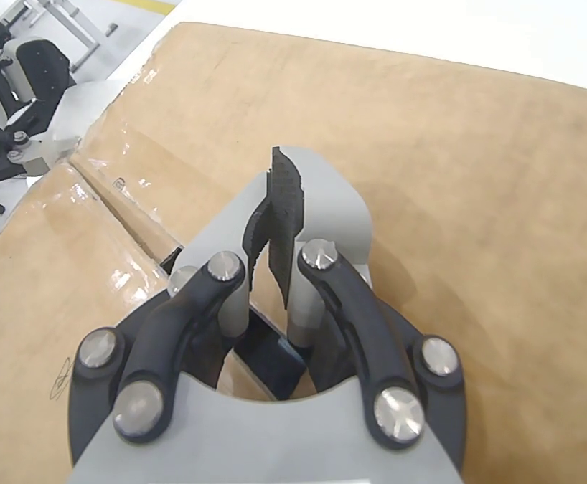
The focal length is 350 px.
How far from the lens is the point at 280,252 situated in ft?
0.369

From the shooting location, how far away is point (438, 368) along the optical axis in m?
0.073

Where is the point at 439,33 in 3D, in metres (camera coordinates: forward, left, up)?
(0.309, -0.146, 0.204)

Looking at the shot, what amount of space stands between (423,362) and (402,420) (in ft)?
0.052

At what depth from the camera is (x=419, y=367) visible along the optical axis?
0.242 feet

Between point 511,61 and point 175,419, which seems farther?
point 511,61

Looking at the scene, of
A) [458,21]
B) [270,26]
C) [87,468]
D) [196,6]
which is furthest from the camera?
[196,6]

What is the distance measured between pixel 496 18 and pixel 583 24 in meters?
0.070

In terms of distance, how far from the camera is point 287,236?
10.7 cm

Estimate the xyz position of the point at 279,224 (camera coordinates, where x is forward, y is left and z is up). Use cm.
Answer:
(11.1, 0.5, 0.6)

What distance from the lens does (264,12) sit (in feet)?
1.489

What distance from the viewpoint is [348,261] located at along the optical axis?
0.097m

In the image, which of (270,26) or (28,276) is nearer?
(28,276)

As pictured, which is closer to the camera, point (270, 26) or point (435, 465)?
point (435, 465)

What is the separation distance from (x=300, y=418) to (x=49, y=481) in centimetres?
12.8

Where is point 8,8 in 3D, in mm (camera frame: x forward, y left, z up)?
(1277, 1297, 1031)

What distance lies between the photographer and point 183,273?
0.281 ft

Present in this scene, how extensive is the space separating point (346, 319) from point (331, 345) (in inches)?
0.50

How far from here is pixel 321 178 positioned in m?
0.102

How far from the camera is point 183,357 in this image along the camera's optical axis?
0.073 m

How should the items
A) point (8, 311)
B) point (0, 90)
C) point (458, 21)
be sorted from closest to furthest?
1. point (8, 311)
2. point (0, 90)
3. point (458, 21)

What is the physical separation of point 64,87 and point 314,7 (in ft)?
1.044

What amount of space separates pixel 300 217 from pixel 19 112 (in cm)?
32.3
